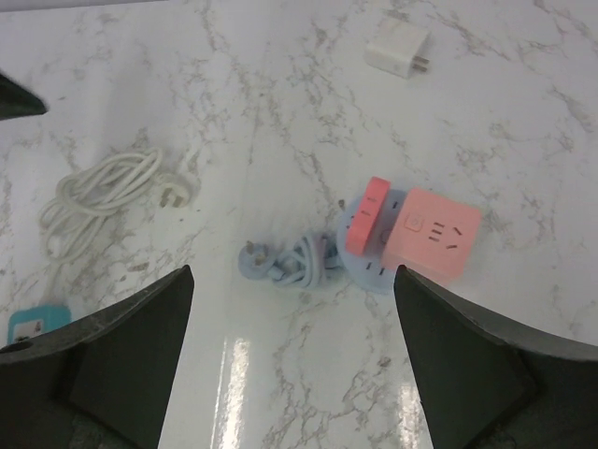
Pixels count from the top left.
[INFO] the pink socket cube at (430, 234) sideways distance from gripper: Right: 10.6 cm
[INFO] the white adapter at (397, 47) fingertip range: 37.7 cm
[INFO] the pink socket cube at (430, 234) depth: 28.4 cm
